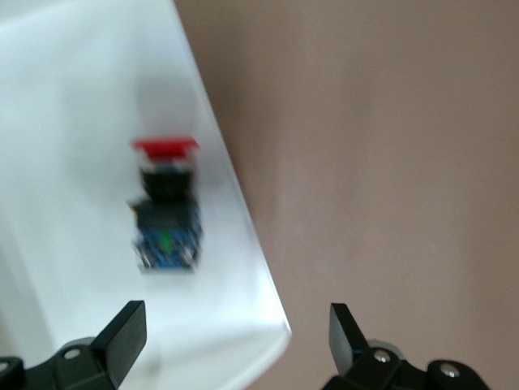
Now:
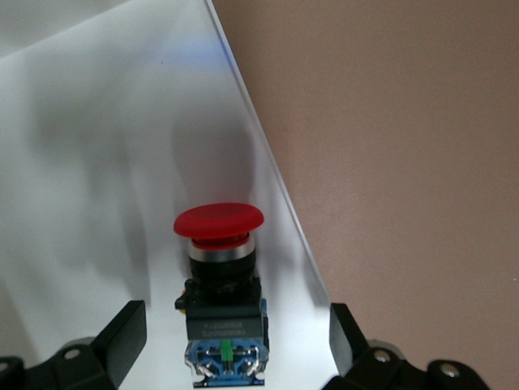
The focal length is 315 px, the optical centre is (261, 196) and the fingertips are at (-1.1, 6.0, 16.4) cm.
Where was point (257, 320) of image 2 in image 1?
[188, 217]
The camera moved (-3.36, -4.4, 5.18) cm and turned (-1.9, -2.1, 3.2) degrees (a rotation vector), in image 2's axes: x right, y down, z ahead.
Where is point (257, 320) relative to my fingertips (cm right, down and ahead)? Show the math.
In image 1: (188, 217)
Lens distortion: small
Without the rotation = (188, 217) rotated by (1.9, 2.1, -3.2) degrees = (201, 210)
Disparity in y = 210 - 320 = -110 px
Pixels from centre = 210 - 196 = 14 px
Depth = (focal length × move down - pixels from centre × move ahead) / disparity = (315 × (-4.4) - 14 × 5.18) / (-110) = (-1386 - 72.52) / (-110) = -1458.52 / (-110) = 13.3 cm
Right of the camera = (x - centre x) × depth / focal length = (257 - 261) × 13.3 / 315 = -0.2 cm
Down from the camera = (y - centre y) × depth / focal length = (320 - 196) × 13.3 / 315 = 5.2 cm
From the fingertips = (right, down, depth) - fingertips = (-0.2, 5.2, 13.3) - (-1.1, 6.0, 16.4) = (0.9, -0.8, -3.1) cm
Between the fingers? maybe
